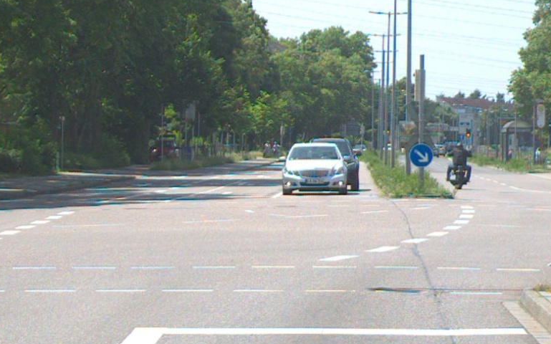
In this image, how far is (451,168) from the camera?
215 feet

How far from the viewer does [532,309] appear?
70.4 ft

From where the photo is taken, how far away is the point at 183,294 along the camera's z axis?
23188mm

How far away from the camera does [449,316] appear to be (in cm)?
2086

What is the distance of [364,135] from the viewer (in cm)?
6886
